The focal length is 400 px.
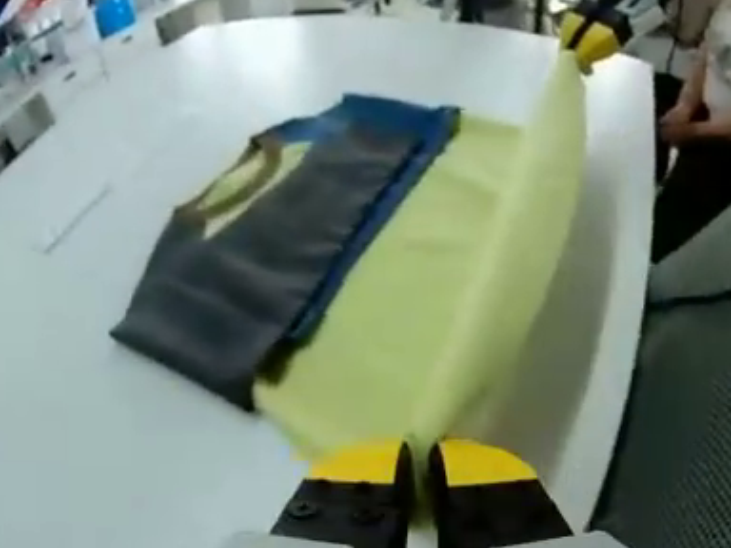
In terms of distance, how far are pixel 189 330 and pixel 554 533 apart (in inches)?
10.66

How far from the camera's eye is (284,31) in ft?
2.408

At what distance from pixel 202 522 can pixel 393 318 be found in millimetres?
177

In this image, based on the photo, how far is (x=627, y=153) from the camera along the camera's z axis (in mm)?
331

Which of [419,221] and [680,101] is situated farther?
[680,101]

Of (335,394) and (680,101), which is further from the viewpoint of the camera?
(680,101)

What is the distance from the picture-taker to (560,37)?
0.884 feet

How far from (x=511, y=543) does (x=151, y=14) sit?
2930 mm

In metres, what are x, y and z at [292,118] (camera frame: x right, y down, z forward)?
(-0.089, -0.179, 0.443)

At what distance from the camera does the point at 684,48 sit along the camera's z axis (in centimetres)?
98.3

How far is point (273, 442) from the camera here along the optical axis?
0.713 feet

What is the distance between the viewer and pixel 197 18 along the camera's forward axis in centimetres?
220.6

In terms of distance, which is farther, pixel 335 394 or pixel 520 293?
pixel 335 394

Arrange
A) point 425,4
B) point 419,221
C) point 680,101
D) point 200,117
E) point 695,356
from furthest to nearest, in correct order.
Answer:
point 425,4
point 680,101
point 200,117
point 419,221
point 695,356

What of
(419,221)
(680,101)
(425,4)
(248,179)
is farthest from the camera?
(425,4)

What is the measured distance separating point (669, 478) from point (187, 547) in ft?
0.869

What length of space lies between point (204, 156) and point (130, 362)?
262 mm

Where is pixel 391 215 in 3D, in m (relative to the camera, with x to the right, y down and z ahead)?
(0.020, -0.046, 0.317)

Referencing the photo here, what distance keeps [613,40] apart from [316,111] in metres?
0.335

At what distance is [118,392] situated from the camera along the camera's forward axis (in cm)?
25.2

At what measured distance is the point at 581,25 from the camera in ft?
0.822

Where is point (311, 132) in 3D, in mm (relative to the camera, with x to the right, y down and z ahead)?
(-61, -151, 414)

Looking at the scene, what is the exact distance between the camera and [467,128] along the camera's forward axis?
1.265ft
